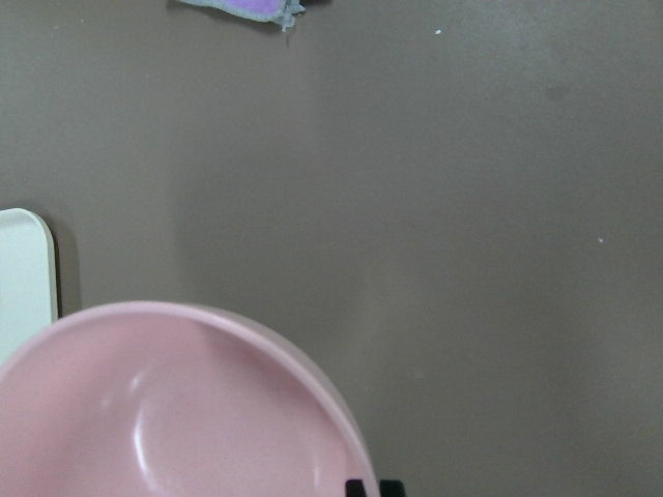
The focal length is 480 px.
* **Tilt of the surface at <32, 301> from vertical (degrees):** 89
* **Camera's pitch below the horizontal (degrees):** 72
